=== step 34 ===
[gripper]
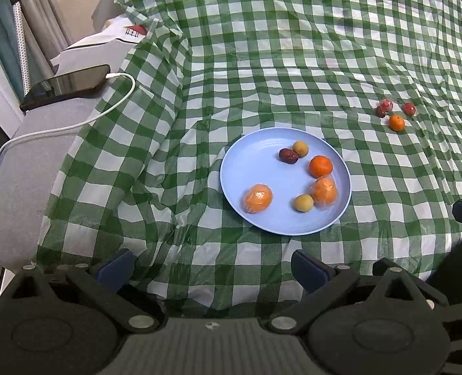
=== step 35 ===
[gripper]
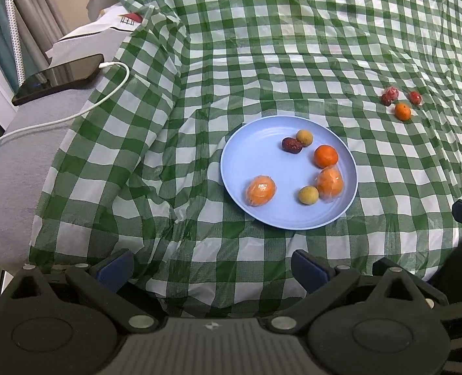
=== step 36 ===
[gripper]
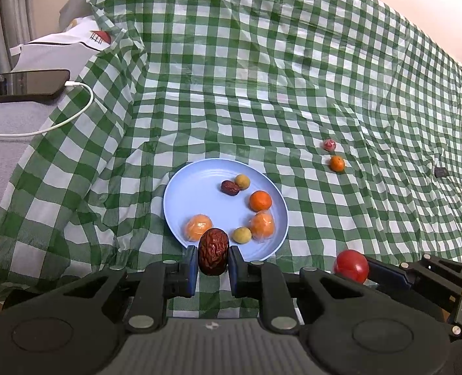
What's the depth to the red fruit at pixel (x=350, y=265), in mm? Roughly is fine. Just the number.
159
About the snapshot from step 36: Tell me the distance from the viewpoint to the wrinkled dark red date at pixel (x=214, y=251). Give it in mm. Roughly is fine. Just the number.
138
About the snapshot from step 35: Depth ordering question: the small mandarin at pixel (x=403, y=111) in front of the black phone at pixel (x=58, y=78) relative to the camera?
no
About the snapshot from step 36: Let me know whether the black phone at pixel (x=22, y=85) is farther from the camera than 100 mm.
yes
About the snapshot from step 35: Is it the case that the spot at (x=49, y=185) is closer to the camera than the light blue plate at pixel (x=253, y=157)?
yes
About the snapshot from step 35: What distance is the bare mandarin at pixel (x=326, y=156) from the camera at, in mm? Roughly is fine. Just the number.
336
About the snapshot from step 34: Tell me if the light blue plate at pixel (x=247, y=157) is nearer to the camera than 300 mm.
no
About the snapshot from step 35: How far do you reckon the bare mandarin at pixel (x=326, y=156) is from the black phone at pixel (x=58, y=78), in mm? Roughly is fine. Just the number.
420
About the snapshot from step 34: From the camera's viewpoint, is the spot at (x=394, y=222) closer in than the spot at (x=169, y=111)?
yes
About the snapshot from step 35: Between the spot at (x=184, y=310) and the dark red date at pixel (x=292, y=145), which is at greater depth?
dark red date at pixel (x=292, y=145)
